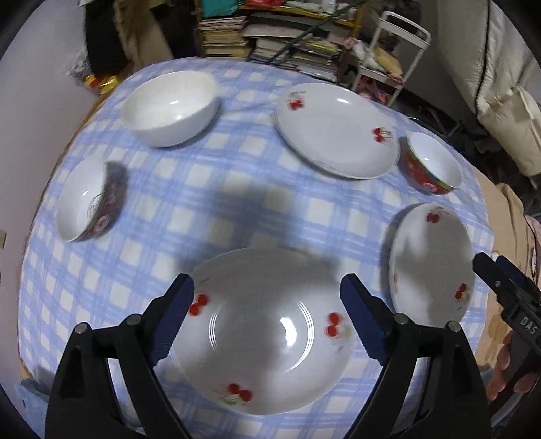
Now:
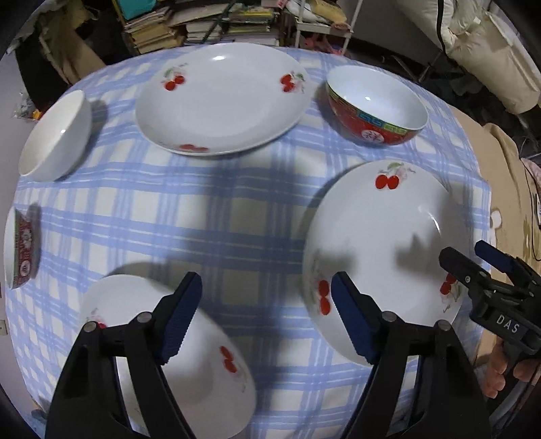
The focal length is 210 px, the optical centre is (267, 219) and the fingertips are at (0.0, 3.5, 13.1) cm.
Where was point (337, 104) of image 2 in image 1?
[413, 162]
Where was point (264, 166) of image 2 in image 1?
[367, 192]
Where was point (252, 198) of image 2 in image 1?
[361, 212]
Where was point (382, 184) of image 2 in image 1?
[430, 219]
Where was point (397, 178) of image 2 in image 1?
[438, 216]
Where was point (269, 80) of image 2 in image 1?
[364, 128]
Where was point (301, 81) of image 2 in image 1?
[389, 137]
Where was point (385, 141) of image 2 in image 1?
[436, 191]
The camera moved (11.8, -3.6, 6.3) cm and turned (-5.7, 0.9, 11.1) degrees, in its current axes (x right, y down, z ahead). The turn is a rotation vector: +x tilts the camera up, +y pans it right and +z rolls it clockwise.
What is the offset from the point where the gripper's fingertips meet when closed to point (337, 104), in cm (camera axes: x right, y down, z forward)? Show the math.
Same point in image 1: (413, 162)
Lens distortion: too large to triangulate
Estimated depth ≈ 16.0 cm
Right of the camera ≈ 6.3 cm
Down from the camera ≈ -10.4 cm
Offset = (right, down, depth) − fingertips = (6.3, -10.4, 16.0) − (0.0, 3.5, 13.1) = (6.3, -13.9, 2.9) cm
Between the fingers? no
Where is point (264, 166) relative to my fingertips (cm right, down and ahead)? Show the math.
Same point in image 1: (367, 192)
Lens distortion: too large to triangulate
Estimated depth ≈ 17.9 cm
Right of the camera ≈ -0.3 cm
Down from the camera ≈ -4.7 cm
Offset = (right, down, depth) − fingertips = (-0.3, -4.7, 17.9) − (0.0, 3.5, 13.1) = (-0.3, -8.2, 4.8) cm
Between the fingers? no
